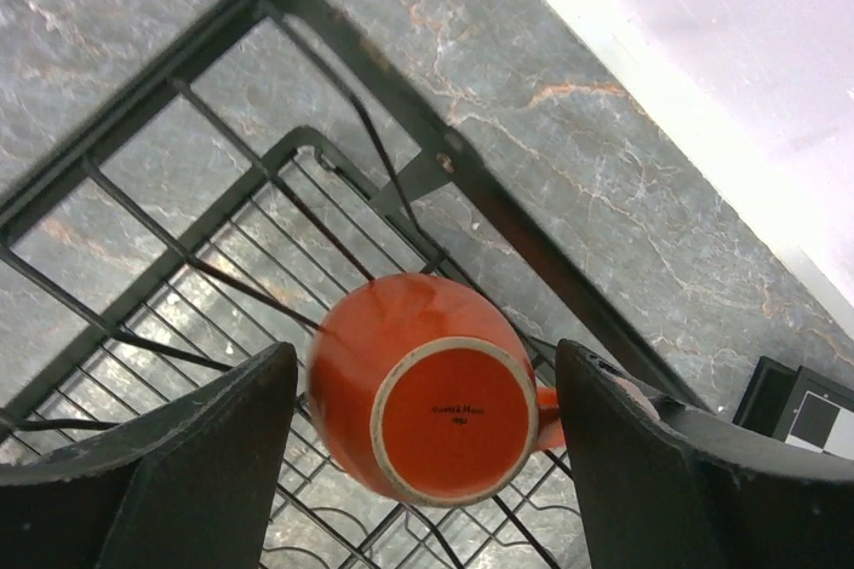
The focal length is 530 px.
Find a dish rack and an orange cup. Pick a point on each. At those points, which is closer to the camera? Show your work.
Dish rack: at (227, 272), depth: about 33.9 cm
Orange cup: at (434, 414), depth: about 11.4 cm
Compare the depths: 11.4 < 33.9
Answer: orange cup
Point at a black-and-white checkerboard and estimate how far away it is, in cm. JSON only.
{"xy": [834, 430], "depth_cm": 40.0}
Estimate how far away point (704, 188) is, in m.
0.404
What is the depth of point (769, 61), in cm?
32.1
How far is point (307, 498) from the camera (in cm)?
34.1
